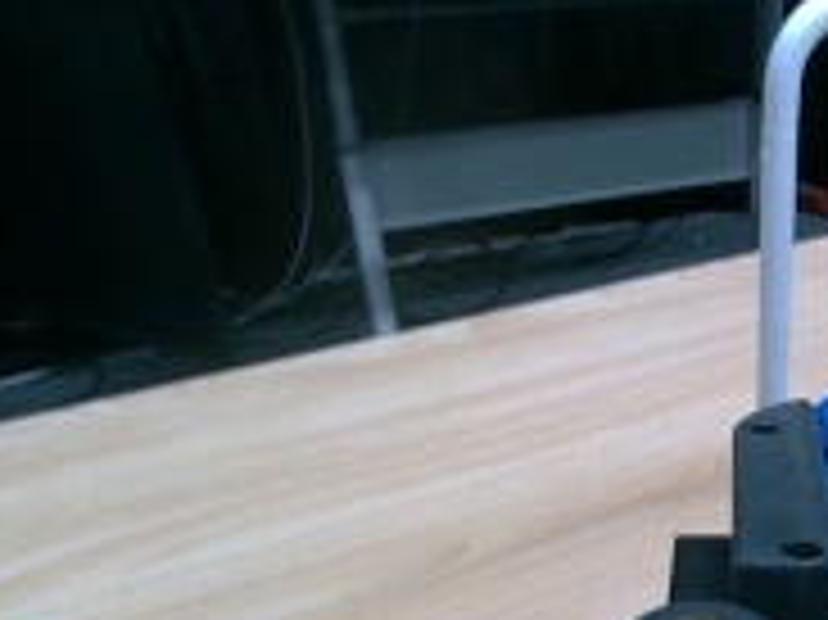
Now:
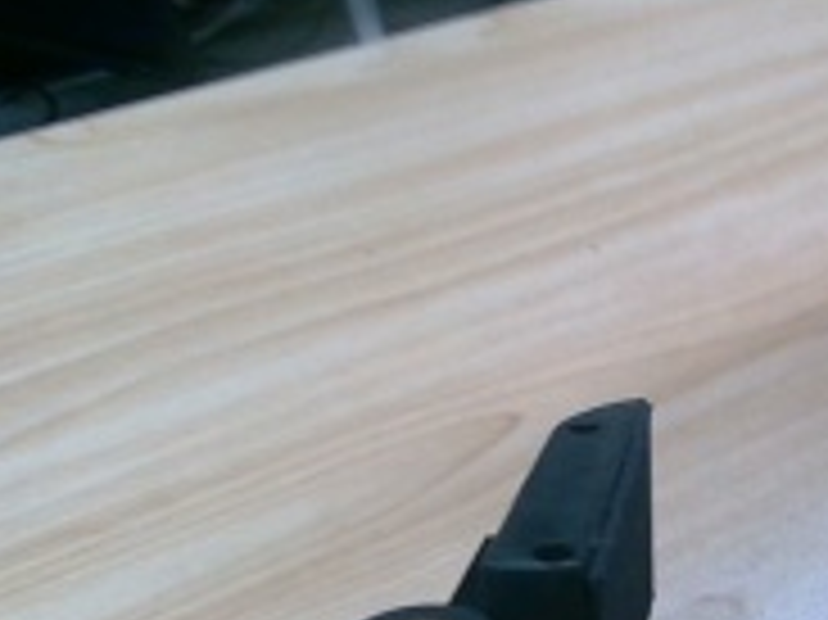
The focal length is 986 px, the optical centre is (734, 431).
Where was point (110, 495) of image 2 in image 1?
[222, 582]
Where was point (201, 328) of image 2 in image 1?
[279, 496]
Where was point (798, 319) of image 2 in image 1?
[644, 496]
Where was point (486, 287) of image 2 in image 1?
[456, 476]
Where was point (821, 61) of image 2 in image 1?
[686, 349]
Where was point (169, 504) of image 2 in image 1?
[257, 587]
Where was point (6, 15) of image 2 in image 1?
[77, 304]
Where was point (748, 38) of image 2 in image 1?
[642, 335]
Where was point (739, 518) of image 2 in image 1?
[591, 598]
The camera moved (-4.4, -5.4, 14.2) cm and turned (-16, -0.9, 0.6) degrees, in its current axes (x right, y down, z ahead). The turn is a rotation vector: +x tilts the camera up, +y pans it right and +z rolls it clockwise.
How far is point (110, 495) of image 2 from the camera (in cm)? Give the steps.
Same point in image 1: (222, 582)
Lens distortion: small
Corrected for the turn = (222, 582) rotated by (16, 0.9, -0.6) degrees = (244, 310)
Disparity in y = 310 - 495 = -185 px
Pixels from centre = 310 - 431 = -121 px
Depth = (focal length * move down - pixels from centre * move ahead) / disparity = (986 * (-5.4) - (-121) * 14.2) / (-185) = (-5324.4 - (-1718.2)) / (-185) = -3606.2 / (-185) = 19.5 cm
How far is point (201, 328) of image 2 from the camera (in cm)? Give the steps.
Same point in image 1: (279, 496)
Lens distortion: small
Corrected for the turn = (279, 496) rotated by (16, 0.9, -0.6) degrees = (288, 223)
Disparity in y = 223 - 328 = -105 px
Pixels from centre = 223 - 431 = -208 px
Depth = (focal length * move down - pixels from centre * move ahead) / disparity = (986 * (-5.4) - (-208) * 14.2) / (-105) = (-5324.4 - (-2953.6)) / (-105) = -2370.8 / (-105) = 22.6 cm
